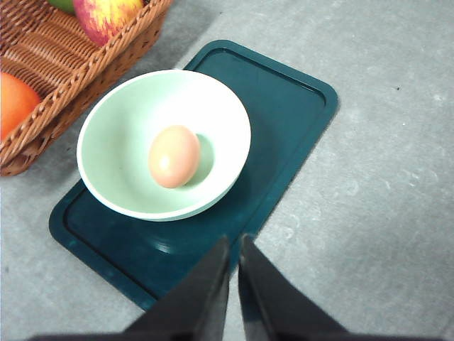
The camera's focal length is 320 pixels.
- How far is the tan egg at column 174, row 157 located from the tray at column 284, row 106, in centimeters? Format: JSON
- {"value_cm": 12.9}
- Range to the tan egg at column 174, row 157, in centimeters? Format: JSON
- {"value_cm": 26.1}
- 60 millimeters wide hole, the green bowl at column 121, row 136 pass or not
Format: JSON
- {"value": false}
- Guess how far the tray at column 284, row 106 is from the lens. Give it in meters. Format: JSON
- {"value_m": 0.324}
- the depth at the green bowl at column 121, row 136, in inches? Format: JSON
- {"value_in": 11.1}
